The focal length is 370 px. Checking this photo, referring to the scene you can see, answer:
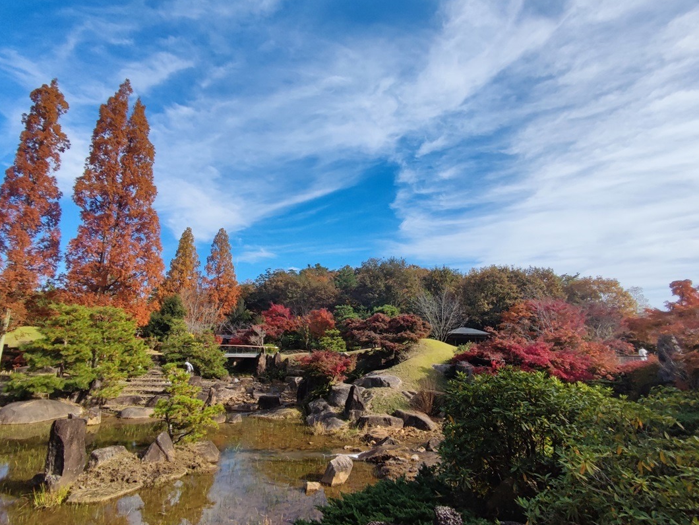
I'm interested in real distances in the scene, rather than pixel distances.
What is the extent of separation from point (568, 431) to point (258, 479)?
6.01 m

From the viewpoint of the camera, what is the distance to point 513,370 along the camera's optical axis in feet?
13.9

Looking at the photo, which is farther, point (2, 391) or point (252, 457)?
point (2, 391)

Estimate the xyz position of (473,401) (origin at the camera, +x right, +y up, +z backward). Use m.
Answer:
(1.32, -1.49, -3.93)

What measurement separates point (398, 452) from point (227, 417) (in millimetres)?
6514

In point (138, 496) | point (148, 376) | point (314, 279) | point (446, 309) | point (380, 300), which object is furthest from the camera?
point (314, 279)

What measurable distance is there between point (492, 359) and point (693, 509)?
9.62m

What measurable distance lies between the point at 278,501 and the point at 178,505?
1588 mm

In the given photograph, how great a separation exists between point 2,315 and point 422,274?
28.7 m

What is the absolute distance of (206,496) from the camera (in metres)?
6.13

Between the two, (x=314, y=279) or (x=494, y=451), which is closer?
(x=494, y=451)

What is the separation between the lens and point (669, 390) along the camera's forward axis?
353 centimetres

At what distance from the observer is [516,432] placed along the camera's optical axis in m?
3.56

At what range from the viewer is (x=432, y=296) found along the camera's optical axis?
89.6ft

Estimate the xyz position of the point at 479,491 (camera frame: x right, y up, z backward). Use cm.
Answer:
(129, -229, -363)

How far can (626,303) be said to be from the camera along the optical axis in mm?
26503

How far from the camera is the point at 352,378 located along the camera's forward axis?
653 inches

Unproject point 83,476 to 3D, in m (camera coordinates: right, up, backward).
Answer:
(-4.67, -3.78, -6.24)

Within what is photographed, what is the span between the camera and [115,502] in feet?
18.6

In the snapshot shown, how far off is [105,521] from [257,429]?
6463 mm

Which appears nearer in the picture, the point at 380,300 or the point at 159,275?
the point at 159,275

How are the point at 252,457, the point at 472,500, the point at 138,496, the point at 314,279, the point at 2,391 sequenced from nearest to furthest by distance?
the point at 472,500 < the point at 138,496 < the point at 252,457 < the point at 2,391 < the point at 314,279

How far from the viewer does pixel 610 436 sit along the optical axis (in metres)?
2.69
